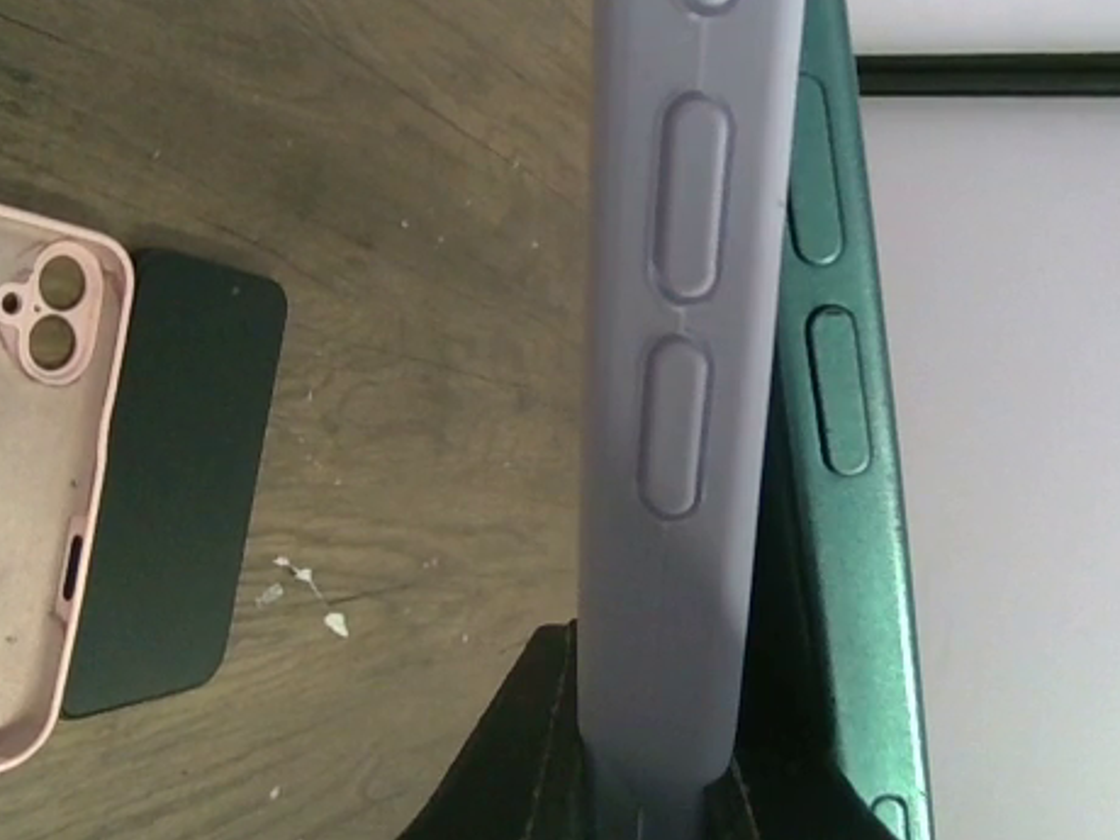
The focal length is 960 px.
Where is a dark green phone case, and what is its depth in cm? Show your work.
Location: (203, 342)
Edge pixels: (142, 699), (215, 265)
Span in the image = √((215 - 142)² + (699 - 265)²) = 440 px
Real span ≈ 14.5 cm
Distance = focal length · real span / span in the image = 960 · 14.5 / 440 = 31.6 cm
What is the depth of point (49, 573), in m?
0.277
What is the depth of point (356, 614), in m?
0.433
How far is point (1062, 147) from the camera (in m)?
0.802
